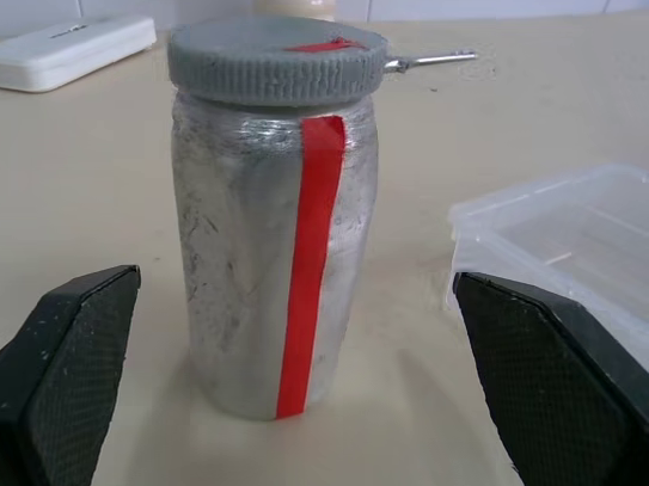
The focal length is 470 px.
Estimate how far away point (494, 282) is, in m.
0.090
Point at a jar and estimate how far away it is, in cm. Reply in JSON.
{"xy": [274, 254], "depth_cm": 10.9}
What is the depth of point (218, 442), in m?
0.143
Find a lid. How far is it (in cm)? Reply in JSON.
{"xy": [276, 60], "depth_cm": 8.8}
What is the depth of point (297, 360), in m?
0.131
